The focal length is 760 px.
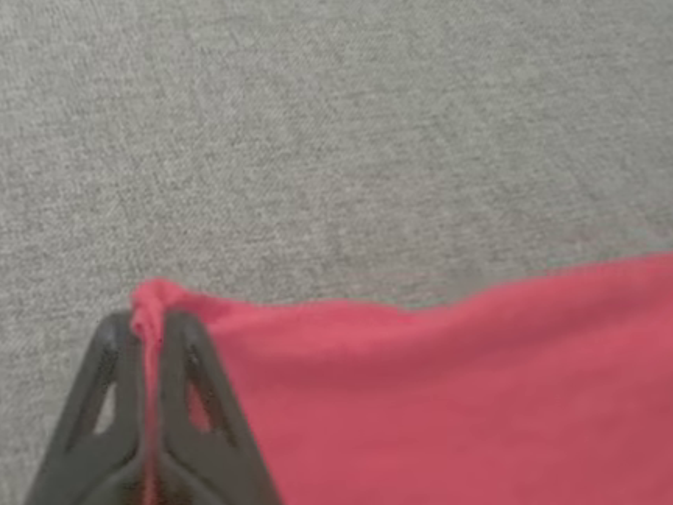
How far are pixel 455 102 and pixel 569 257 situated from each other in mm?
44

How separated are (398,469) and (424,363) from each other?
20 mm

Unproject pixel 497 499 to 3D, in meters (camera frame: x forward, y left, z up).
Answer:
(0.134, -0.026, -0.041)

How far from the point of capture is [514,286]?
15.5 cm

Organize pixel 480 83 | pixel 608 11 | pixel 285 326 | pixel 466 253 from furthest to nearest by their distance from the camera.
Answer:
pixel 608 11 → pixel 480 83 → pixel 466 253 → pixel 285 326

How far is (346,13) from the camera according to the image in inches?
7.76

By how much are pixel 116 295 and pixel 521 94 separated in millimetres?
110

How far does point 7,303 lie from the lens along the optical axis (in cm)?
12.7

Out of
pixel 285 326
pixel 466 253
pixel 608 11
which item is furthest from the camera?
pixel 608 11

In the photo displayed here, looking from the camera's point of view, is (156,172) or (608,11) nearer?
(156,172)

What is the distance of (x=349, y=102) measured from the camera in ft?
0.583

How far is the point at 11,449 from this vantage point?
114 mm

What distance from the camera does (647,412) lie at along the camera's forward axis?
0.494ft

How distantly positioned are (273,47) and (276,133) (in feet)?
0.091

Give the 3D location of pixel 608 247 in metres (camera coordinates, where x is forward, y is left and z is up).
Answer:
(0.174, -0.054, 0.001)

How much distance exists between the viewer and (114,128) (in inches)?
6.13

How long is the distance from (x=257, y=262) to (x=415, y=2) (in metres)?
0.095

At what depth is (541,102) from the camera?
0.638 feet

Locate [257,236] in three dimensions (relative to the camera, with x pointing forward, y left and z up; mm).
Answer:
(150, 15, 3)

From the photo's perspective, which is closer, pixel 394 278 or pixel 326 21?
pixel 394 278

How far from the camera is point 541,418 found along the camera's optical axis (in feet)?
0.472

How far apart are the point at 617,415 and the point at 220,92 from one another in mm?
100

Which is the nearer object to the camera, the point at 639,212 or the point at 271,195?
the point at 271,195
